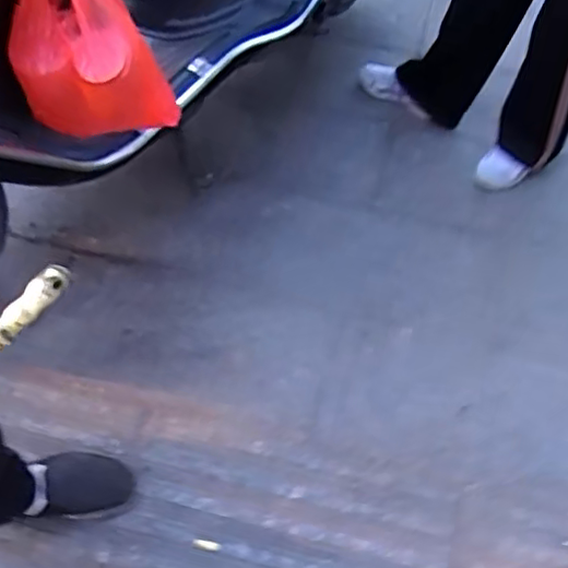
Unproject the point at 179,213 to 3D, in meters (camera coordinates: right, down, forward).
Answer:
(-0.230, -0.156, 1.493)

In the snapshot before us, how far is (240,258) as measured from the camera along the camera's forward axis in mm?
1444

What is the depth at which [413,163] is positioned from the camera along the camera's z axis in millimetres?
1577

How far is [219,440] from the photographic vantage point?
3.919 feet

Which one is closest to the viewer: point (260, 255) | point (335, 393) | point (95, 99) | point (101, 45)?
point (101, 45)

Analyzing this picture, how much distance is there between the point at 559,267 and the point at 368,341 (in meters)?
0.49

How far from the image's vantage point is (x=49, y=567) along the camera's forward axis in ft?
3.56

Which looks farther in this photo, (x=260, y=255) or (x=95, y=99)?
(x=260, y=255)

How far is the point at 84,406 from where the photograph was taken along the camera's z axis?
1.25m

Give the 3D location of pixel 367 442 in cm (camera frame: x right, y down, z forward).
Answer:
(15.5, 29.5, 118.6)

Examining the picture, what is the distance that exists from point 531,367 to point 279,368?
0.51 metres

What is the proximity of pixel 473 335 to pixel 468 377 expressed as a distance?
98mm

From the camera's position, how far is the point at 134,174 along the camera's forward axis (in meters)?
1.50

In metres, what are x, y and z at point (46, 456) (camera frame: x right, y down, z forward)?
(-0.422, 0.308, 1.189)

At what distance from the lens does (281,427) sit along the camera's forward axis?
120.9cm

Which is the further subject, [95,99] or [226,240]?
[226,240]

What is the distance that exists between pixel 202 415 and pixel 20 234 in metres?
0.61

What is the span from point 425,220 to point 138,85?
0.71m

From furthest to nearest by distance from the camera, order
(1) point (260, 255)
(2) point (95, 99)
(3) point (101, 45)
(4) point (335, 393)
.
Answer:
1. (1) point (260, 255)
2. (4) point (335, 393)
3. (2) point (95, 99)
4. (3) point (101, 45)

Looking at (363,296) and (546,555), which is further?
(363,296)

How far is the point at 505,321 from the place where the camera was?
132.3 cm

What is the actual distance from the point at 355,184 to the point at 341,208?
0.273 feet

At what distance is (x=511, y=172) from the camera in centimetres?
155.4
